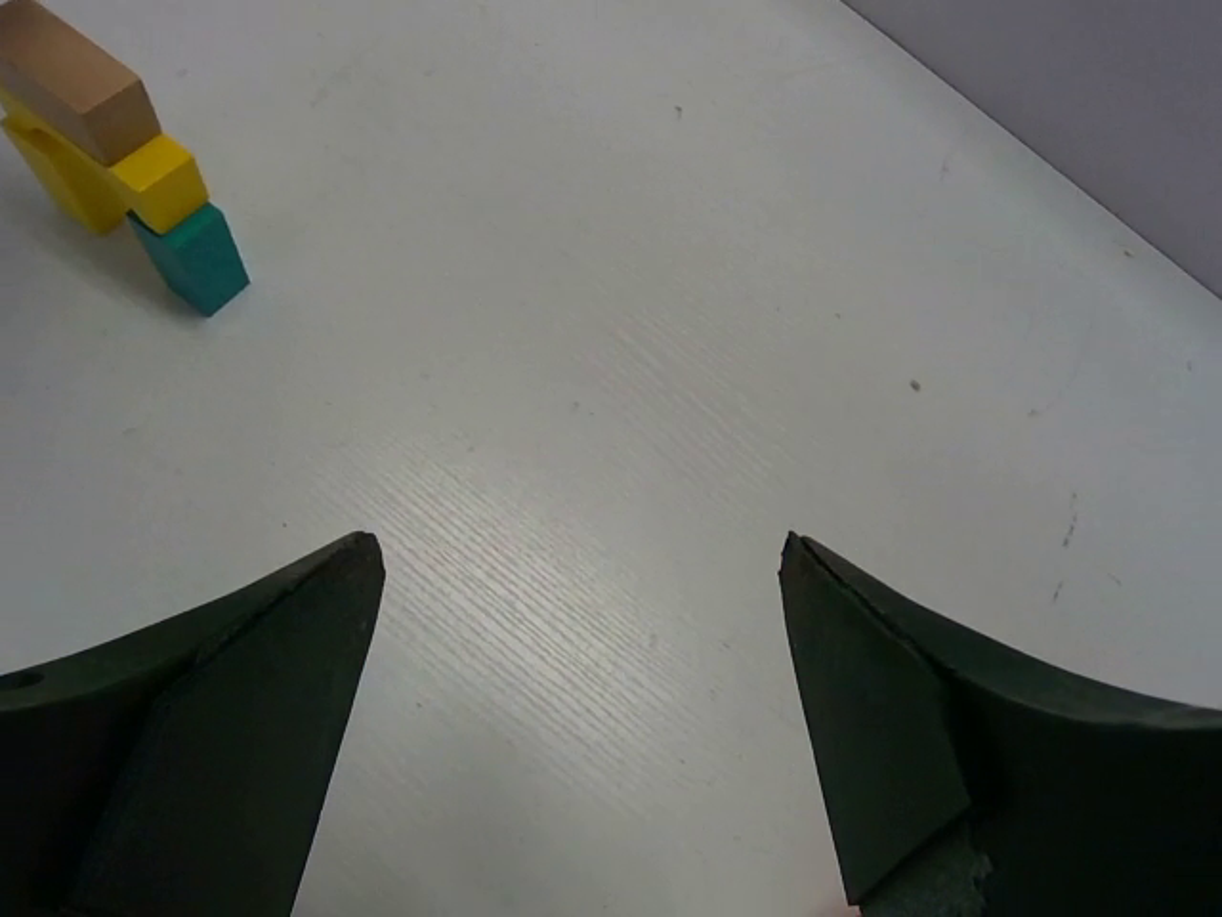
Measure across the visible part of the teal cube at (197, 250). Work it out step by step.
True size ≈ 3.4 cm
Endpoints: (159, 270), (230, 234)
Apparent size = √((230 - 159)² + (270 - 234)²) = 80 px
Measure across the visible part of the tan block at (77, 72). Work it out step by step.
True size ≈ 3.3 cm
Endpoints: (42, 120), (97, 46)
Apparent size = √((97 - 42)² + (120 - 46)²) = 92 px
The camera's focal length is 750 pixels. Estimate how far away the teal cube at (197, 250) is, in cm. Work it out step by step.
Depth = focal length × true size / apparent size = 750 × 3.4 / 80 = 31.9 cm
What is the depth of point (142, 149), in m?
0.267
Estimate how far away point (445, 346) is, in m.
0.349
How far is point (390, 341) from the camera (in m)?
0.344
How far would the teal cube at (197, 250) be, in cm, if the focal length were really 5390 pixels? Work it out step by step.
Depth = focal length × true size / apparent size = 5390 × 3.4 / 80 = 229.1 cm
